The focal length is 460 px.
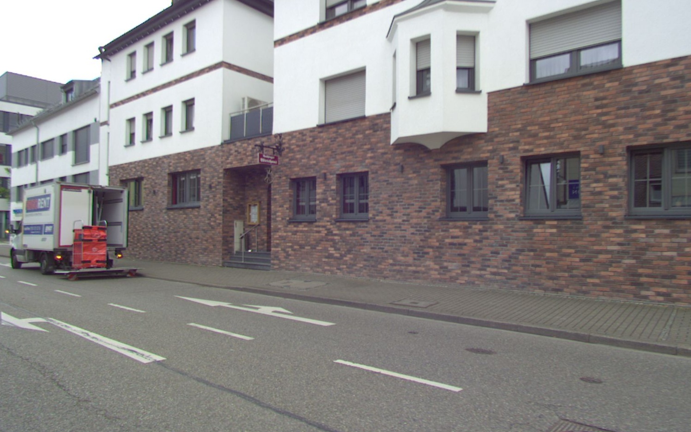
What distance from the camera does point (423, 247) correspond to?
11071 mm

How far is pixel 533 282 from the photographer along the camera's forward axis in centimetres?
940

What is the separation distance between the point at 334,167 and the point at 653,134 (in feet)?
24.5

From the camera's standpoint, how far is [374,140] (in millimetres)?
12080

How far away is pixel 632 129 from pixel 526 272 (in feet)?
10.6

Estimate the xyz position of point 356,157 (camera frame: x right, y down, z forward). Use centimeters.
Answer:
(30, -153, 1241)

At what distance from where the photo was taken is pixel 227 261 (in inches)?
647

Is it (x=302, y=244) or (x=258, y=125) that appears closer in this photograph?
(x=302, y=244)

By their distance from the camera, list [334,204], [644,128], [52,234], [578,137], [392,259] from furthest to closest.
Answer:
1. [52,234]
2. [334,204]
3. [392,259]
4. [578,137]
5. [644,128]

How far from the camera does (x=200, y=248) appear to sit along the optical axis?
55.9 ft

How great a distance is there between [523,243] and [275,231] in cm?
771

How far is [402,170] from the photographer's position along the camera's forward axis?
1148 centimetres

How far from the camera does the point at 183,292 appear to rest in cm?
1115

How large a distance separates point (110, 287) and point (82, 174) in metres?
19.2

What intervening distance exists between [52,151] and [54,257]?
20.0 meters

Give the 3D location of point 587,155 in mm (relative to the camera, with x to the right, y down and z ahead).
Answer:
(4592, -1119, 8786)

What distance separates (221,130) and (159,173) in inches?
176

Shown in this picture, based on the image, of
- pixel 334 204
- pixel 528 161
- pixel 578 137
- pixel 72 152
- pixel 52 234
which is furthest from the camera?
pixel 72 152

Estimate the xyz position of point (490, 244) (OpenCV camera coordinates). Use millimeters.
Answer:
(3136, 599, 9976)

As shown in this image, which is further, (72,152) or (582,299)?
(72,152)

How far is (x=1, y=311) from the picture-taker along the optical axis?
8017 millimetres

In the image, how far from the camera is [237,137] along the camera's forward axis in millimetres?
16120
